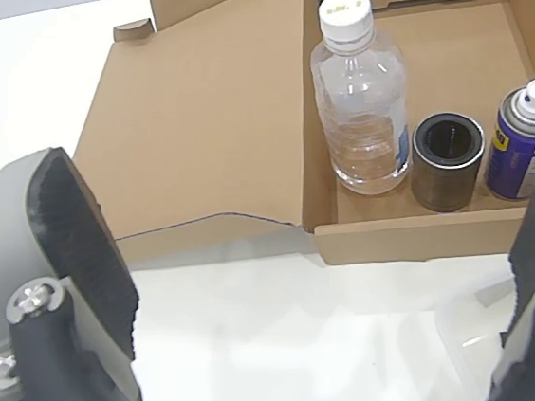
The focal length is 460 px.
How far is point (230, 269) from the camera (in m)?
0.38
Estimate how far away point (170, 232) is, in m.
0.31
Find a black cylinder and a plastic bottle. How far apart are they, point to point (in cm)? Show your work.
Black cylinder: at (448, 146), depth ≈ 34.2 cm
Plastic bottle: at (359, 73), depth ≈ 29.6 cm
Offset across the image ≈ 8.6 cm
Depth offset = 34.2 - 29.6 = 4.6 cm
Total distance = √(offset across the image² + depth offset²) = √(8.6² + 4.6²) = 9.8 cm
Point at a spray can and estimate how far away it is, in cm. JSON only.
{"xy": [531, 118], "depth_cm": 28.9}
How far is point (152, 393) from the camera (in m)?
0.34
